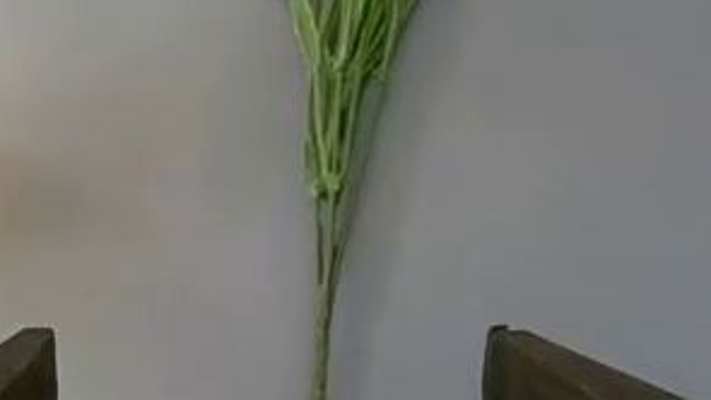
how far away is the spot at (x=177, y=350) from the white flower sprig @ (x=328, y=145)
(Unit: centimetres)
8.4
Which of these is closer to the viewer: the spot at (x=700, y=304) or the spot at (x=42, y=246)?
spot at (x=700, y=304)
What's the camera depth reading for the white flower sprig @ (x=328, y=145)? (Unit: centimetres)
25.6
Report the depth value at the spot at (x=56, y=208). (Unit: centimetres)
28.0
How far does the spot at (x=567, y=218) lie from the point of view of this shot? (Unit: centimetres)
24.7
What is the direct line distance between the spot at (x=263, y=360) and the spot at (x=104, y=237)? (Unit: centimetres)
7.6
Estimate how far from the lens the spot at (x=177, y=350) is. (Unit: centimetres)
25.4
